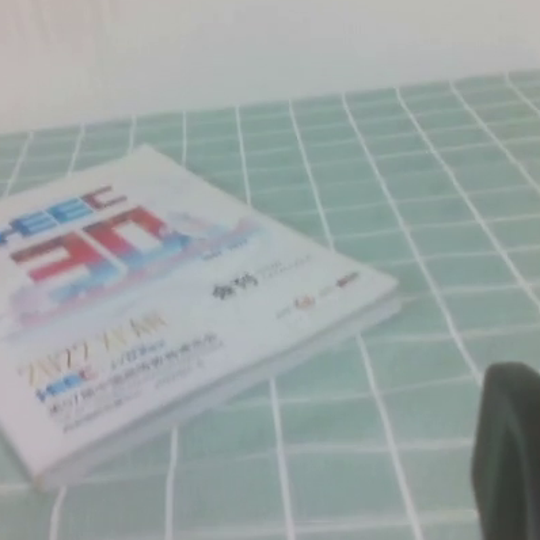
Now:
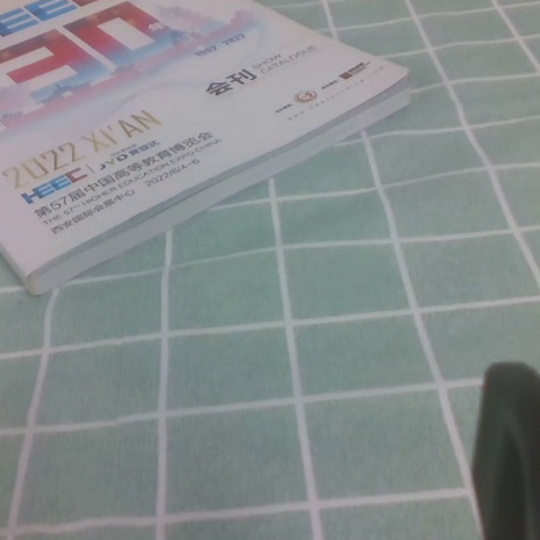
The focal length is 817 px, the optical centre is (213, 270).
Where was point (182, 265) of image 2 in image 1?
[187, 465]
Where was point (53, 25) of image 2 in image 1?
[71, 227]
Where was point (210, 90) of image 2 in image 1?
[216, 293]
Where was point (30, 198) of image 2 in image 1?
[43, 396]
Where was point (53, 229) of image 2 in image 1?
[64, 428]
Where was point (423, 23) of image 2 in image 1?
[412, 234]
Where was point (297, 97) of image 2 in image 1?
[297, 302]
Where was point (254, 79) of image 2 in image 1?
[256, 284]
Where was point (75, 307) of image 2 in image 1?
[81, 507]
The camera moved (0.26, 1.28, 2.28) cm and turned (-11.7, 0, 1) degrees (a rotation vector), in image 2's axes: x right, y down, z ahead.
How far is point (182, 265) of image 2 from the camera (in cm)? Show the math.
Match in image 1: (187, 465)
Lens distortion: small
Without the rotation = (187, 465) rotated by (11.7, 0, -1) degrees = (190, 295)
Parallax in y = 295 − 265 = 30 px
Pixels from centre = 295 − 270 = 25 px
Depth = (focal length × move down − pixels from centre × move ahead) ÷ parallax = (817 × 1.28 − 25 × 2.28) ÷ 30 = (1045.76 − 57) ÷ 30 = 988.76 ÷ 30 = 33.0 cm
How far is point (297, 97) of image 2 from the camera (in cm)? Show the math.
Match in image 1: (297, 302)
Lens distortion: small
Without the rotation = (297, 302) rotated by (11.7, 0, -1) degrees = (297, 132)
Parallax in y = 132 − 97 = 35 px
Pixels from centre = 132 − 270 = -138 px
Depth = (focal length × move down − pixels from centre × move ahead) ÷ parallax = (817 × 1.28 − (-138) × 2.28) ÷ 35 = (1045.76 − (-314.64)) ÷ 35 = 1360.4 ÷ 35 = 38.9 cm
